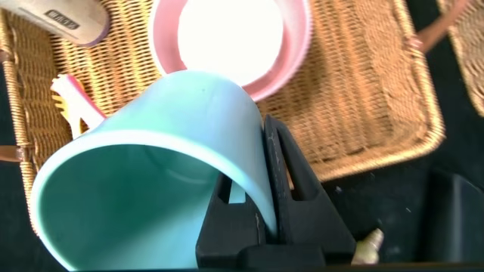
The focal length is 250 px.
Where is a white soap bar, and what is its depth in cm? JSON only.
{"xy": [231, 29], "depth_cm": 24.9}
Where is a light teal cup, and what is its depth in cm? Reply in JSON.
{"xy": [160, 140], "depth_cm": 6.5}
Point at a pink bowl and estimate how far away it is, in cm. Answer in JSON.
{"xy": [262, 88], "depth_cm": 23.5}
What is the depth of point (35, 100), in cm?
27.2
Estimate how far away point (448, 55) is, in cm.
28.5
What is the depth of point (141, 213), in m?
0.126
